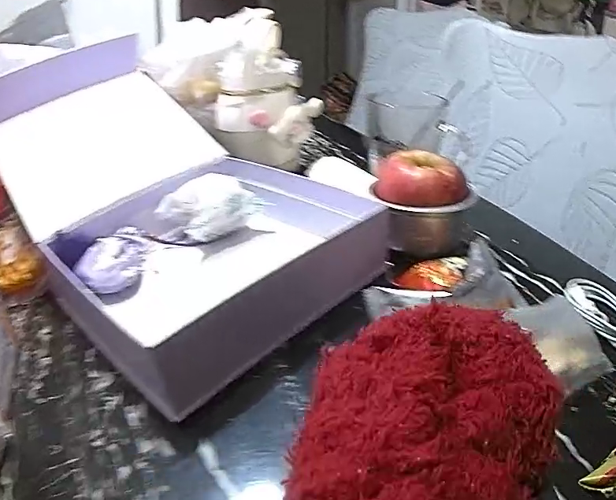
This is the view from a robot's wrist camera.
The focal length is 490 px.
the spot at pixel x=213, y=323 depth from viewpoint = 28.3 centimeters.
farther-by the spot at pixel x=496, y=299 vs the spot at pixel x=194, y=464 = 5.8 centimeters.
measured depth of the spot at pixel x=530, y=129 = 57.8 centimeters.
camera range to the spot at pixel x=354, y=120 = 115.5 centimeters.
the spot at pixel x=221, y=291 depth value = 39.0 centimeters.
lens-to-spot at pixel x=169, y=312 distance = 37.2 centimeters.
